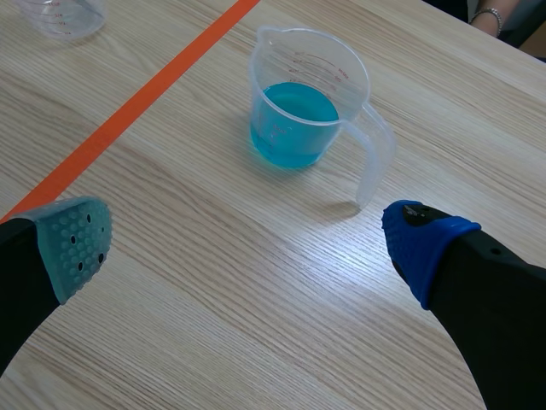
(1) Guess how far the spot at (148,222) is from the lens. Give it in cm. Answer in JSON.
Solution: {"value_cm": 27.3}
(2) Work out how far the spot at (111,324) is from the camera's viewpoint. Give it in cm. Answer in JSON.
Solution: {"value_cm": 24.0}
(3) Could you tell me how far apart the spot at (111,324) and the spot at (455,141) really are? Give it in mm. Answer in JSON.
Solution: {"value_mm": 369}
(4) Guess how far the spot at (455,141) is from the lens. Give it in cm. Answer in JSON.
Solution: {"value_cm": 35.8}
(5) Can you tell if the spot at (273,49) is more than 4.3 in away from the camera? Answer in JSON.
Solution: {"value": true}
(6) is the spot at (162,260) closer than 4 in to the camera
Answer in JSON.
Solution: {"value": false}
